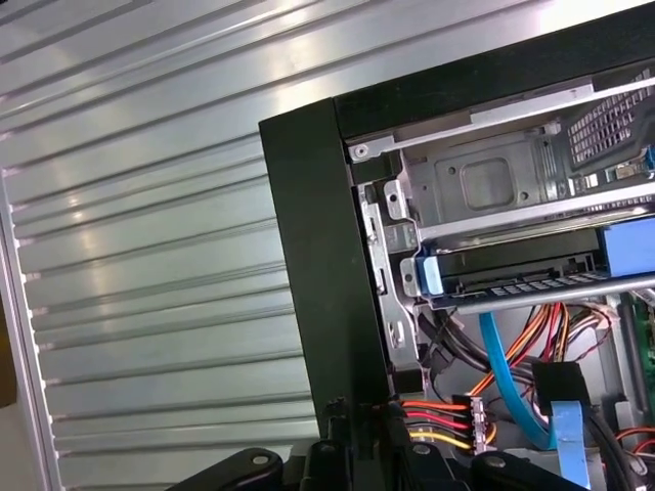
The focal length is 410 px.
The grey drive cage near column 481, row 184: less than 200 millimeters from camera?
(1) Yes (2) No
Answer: (2) No
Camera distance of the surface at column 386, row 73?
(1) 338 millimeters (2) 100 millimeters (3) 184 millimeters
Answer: (1) 338 millimeters
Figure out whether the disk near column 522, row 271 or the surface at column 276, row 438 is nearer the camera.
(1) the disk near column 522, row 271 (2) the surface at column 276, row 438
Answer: (1) the disk near column 522, row 271
